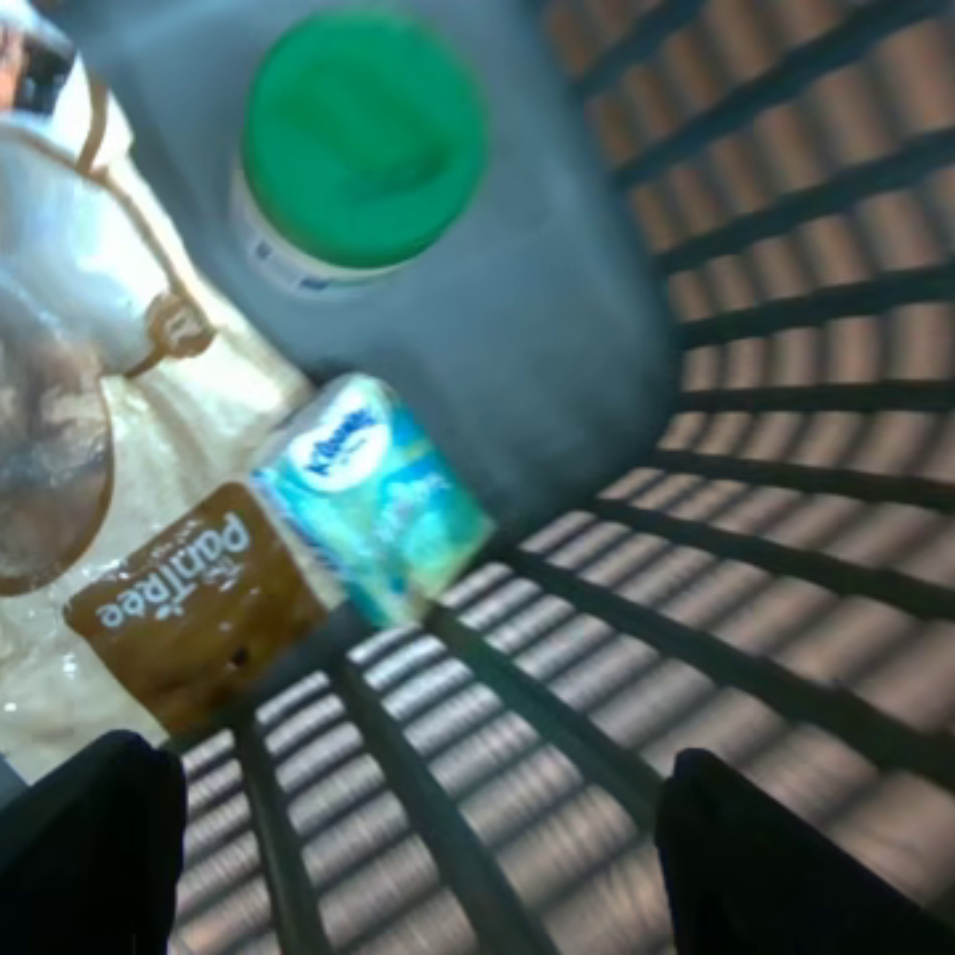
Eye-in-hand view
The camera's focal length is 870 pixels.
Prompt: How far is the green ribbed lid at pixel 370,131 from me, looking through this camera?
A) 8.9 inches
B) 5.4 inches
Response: A

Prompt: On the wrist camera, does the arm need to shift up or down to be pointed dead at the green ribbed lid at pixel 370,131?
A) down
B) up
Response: B

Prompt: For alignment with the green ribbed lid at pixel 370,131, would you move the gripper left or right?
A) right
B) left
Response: B

